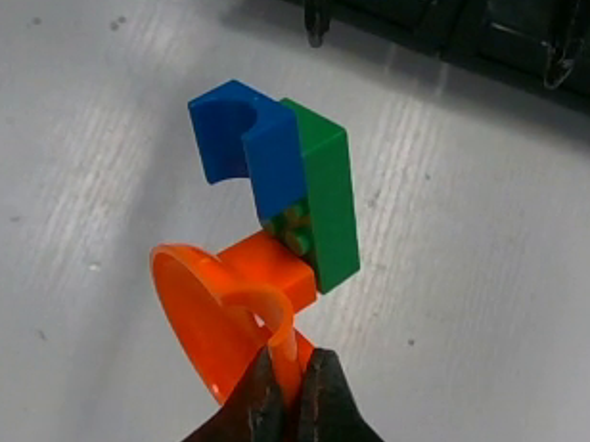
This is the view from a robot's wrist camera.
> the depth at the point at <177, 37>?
It's about 403 mm away.
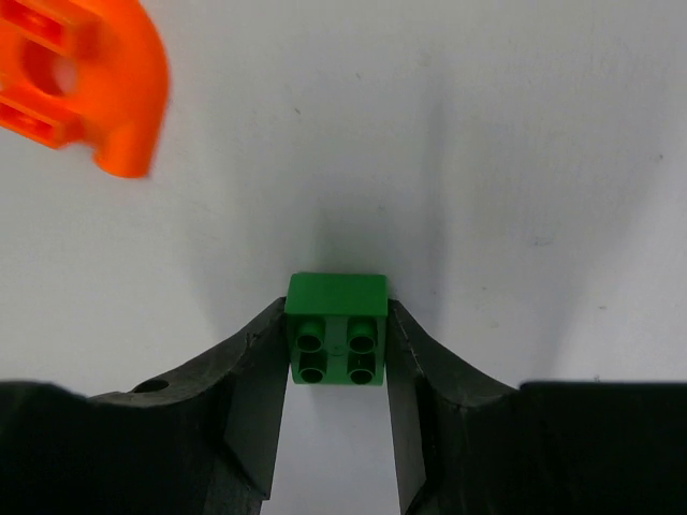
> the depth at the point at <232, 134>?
It's about 120 mm away.
